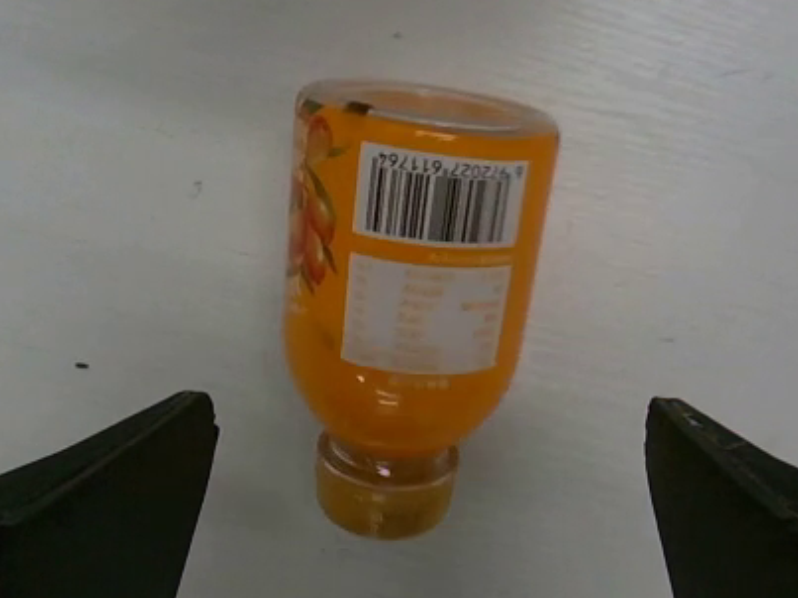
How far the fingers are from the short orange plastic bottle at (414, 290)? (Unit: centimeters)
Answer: 3.0 cm, roughly.
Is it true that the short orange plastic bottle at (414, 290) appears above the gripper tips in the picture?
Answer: Yes.
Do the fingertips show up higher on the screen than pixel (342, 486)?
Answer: Yes.
